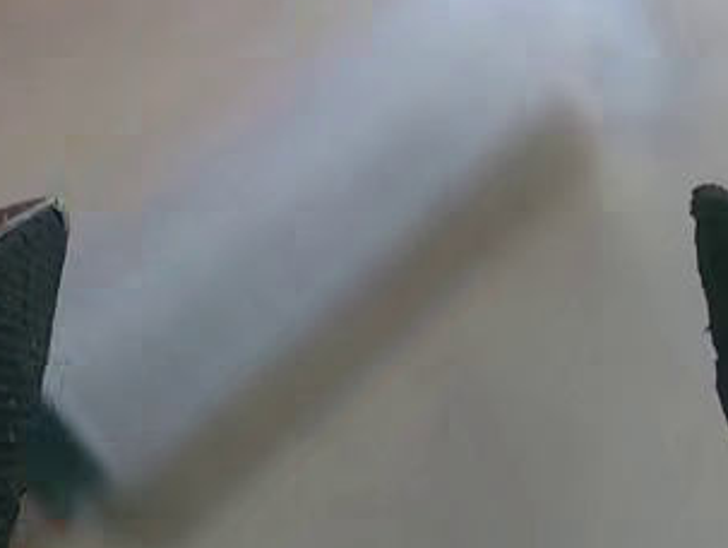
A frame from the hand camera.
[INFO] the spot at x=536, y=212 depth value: 6.1 inches
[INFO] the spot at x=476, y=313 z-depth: 5.8 inches
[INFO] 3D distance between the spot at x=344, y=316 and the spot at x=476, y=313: 0.8 inches
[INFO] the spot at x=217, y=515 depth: 5.4 inches
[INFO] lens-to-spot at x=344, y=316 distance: 5.8 inches
